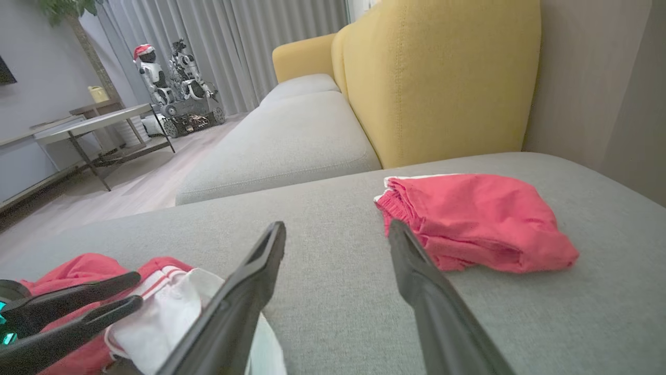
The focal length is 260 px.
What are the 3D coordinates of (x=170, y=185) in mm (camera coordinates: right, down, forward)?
(-1078, -154, 1681)

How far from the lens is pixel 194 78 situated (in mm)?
3020

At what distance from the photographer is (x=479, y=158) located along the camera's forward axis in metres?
0.465

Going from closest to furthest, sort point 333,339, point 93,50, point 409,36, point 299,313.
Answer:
point 333,339 < point 299,313 < point 409,36 < point 93,50

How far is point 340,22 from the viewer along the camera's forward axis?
317.0cm

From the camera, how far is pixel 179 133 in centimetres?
299.7

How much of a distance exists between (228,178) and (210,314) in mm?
648

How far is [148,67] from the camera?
3.012 meters

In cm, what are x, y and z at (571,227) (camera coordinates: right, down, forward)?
(25.6, 2.0, 26.7)

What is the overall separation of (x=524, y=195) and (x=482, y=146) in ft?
1.147

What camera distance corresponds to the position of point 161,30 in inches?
122.84

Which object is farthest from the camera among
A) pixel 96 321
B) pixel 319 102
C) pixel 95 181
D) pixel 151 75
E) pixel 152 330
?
pixel 151 75

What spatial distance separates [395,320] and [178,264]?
0.201 m

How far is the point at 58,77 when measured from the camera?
2.416 m

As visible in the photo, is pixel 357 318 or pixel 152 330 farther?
pixel 357 318

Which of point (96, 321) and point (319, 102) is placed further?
point (319, 102)

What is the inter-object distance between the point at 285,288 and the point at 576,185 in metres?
0.403

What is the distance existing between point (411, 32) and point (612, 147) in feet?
1.313

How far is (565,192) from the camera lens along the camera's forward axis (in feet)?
1.059

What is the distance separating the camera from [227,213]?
0.419 metres

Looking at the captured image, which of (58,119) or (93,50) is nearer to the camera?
(58,119)

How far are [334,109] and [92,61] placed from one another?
10.743ft

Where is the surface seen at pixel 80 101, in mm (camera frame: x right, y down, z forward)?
(-2729, -1165, 2640)
